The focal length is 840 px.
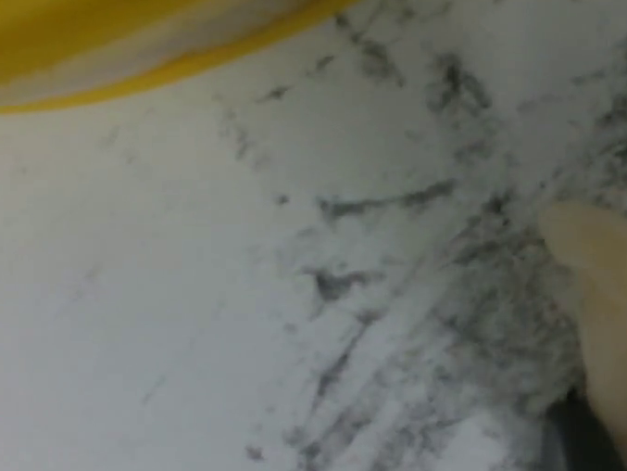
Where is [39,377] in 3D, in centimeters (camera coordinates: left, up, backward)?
(3.6, -1.9, -11.1)

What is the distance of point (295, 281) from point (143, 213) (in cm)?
2.0

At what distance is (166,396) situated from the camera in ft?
0.348

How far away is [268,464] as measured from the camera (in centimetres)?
10.8

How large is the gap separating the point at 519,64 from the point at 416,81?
0.012 meters

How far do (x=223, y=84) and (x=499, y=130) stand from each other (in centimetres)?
3.3

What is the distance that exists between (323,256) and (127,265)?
0.024m

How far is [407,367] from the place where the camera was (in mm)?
107

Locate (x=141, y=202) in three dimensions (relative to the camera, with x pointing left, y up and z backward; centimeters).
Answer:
(2.1, 0.4, -10.2)

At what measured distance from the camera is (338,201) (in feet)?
0.336

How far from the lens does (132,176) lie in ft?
0.332

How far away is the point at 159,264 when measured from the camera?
4.06 inches

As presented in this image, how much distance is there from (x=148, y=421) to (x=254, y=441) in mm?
14

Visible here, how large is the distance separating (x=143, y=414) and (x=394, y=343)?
0.033 meters

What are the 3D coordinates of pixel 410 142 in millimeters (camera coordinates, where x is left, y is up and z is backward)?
(-12, 11, -101)

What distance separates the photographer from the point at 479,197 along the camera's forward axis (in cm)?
10.3

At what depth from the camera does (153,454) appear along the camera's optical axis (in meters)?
0.108

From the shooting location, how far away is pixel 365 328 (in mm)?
105
